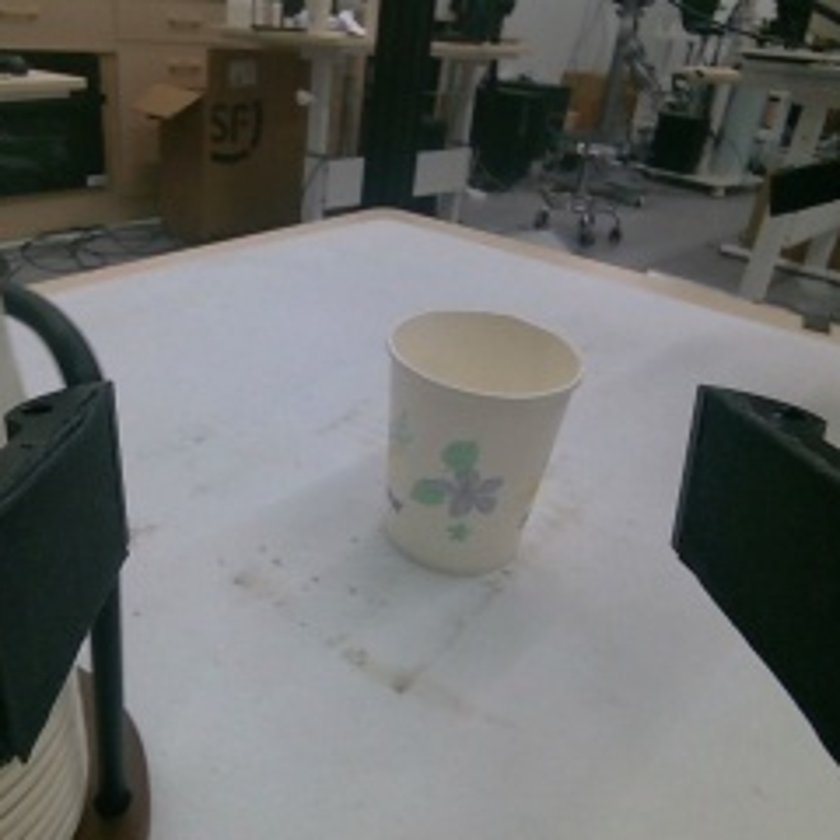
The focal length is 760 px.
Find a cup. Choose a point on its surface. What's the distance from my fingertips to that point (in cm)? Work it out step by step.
Where the fingertips would meet: at (397, 470), depth: about 11.4 cm
Cup: at (449, 425), depth: about 24.8 cm
Ahead = object depth - fingertip depth = 24.8 - 11.4 = 13.4 cm
Right of the fingertips: about 2.8 cm
Down from the fingertips: about -0.6 cm
Distance = sqrt(ahead^2 + right^2 + down^2) = sqrt(13.4^2 + 2.8^2 + (-0.6)^2) = 13.7 cm
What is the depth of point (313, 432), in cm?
37.0
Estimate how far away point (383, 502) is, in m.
0.323
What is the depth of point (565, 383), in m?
0.265
